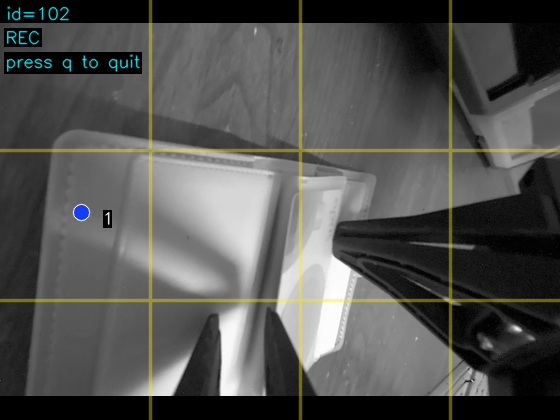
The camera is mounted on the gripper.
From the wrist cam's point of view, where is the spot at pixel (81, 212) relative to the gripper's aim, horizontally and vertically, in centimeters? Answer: Left by 4.2 centimetres and up by 4.6 centimetres
